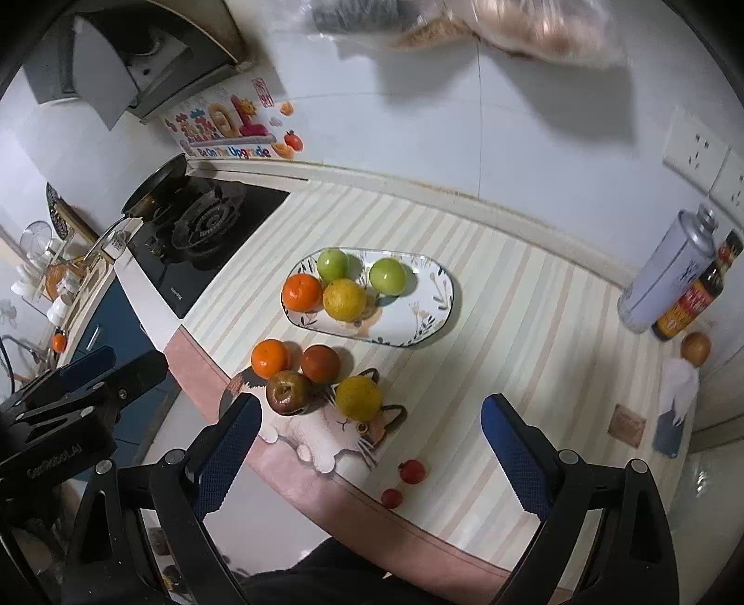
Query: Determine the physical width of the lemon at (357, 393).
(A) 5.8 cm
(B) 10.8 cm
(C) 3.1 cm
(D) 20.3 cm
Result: (A)
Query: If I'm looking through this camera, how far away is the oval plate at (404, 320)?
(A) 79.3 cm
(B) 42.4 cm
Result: (B)
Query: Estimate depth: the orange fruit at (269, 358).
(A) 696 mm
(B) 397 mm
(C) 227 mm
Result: (B)
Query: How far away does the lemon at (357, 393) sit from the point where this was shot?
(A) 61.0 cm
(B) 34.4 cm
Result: (B)
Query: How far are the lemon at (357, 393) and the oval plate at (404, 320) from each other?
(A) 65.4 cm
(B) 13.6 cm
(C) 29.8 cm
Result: (B)
